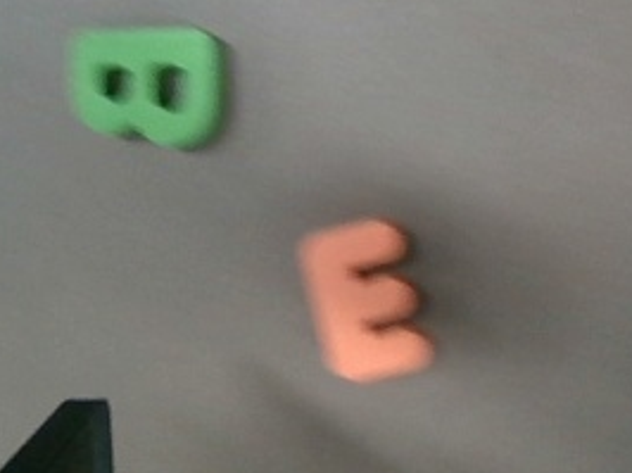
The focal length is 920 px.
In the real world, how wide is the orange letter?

Best guess: 2.2 centimetres.

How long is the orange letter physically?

Somewhere around 3.3 centimetres.

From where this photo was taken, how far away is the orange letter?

19.7 centimetres.

